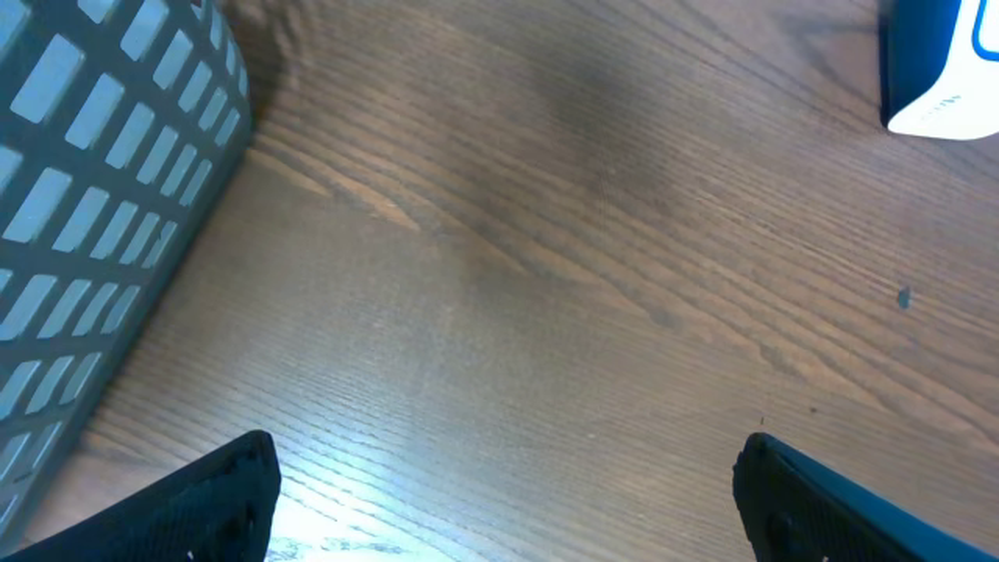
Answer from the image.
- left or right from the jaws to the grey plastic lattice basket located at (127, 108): left
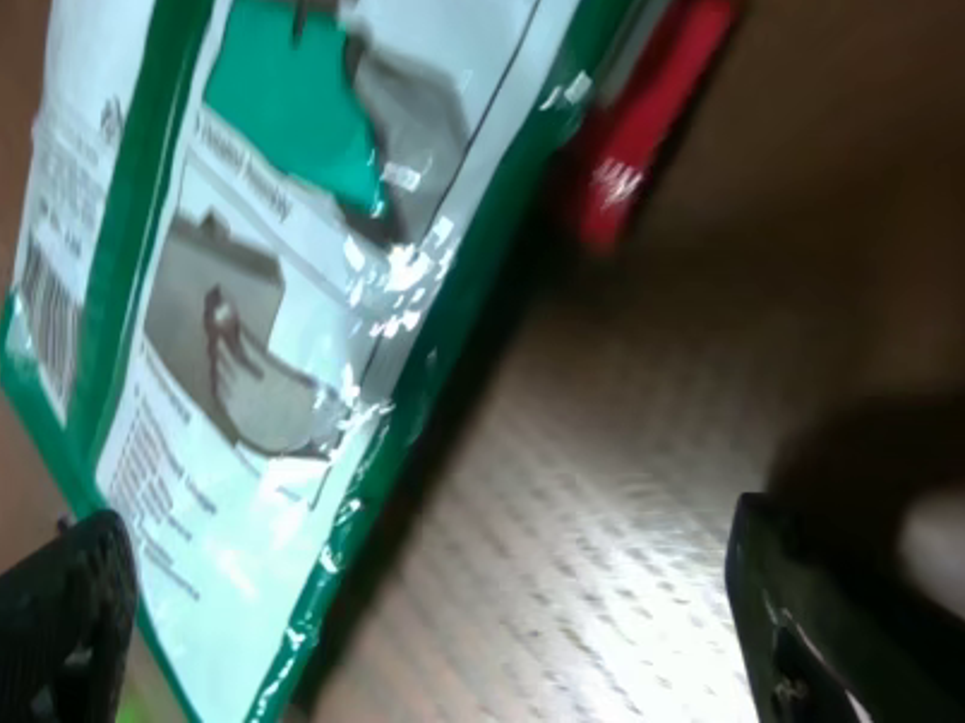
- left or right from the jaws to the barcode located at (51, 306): left
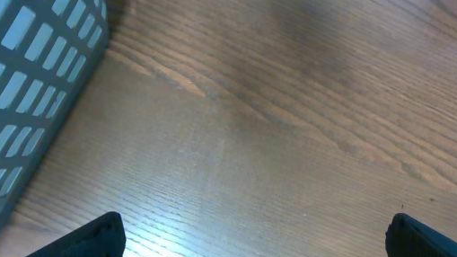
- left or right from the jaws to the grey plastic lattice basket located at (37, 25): left
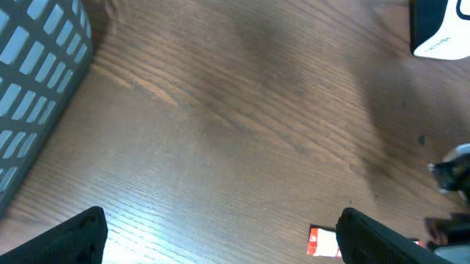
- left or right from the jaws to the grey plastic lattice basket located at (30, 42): left
